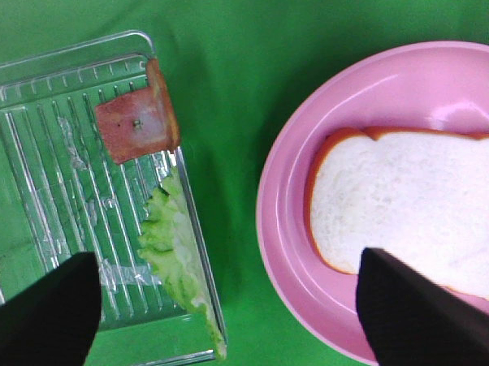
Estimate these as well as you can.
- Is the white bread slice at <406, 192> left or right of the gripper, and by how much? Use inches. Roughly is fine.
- 4 inches to the right, roughly.
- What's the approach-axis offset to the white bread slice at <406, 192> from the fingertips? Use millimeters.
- 124 millimeters in the pointing direction.
